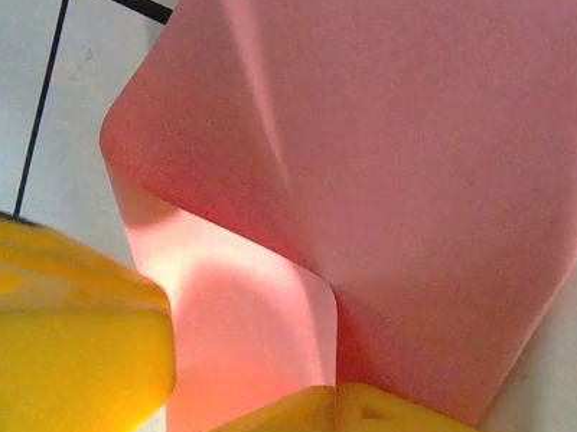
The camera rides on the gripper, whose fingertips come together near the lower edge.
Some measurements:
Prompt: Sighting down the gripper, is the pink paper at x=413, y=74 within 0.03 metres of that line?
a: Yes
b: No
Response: b

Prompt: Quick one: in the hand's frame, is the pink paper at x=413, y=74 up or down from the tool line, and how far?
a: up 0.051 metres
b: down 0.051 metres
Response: a

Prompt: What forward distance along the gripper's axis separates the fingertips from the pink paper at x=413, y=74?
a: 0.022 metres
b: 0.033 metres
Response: a

